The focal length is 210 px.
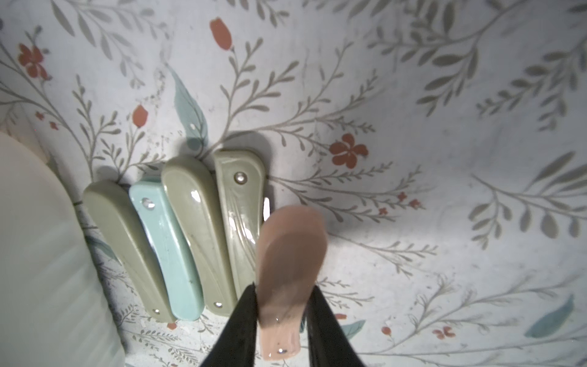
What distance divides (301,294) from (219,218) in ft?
0.16

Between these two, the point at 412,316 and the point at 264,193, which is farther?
the point at 412,316

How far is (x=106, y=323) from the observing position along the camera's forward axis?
0.15 meters

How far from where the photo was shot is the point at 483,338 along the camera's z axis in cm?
12.3

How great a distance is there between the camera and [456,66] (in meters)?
0.07

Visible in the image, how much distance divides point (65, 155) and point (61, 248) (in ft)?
0.15

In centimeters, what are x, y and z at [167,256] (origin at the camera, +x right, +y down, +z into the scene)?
(-6.5, 4.0, 11.4)

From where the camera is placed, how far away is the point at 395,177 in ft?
0.29

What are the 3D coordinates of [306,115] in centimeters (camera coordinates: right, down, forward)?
(0.9, -2.4, 8.3)

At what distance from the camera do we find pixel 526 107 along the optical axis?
0.238ft

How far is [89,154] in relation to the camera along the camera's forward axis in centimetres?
10.4

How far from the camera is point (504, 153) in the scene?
0.08m

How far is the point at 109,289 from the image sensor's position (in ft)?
0.50

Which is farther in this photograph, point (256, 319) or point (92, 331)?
point (92, 331)

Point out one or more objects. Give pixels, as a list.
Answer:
- pink knife (292, 248)

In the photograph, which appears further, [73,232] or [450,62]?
[73,232]

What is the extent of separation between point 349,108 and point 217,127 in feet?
0.18

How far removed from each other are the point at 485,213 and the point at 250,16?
0.401ft
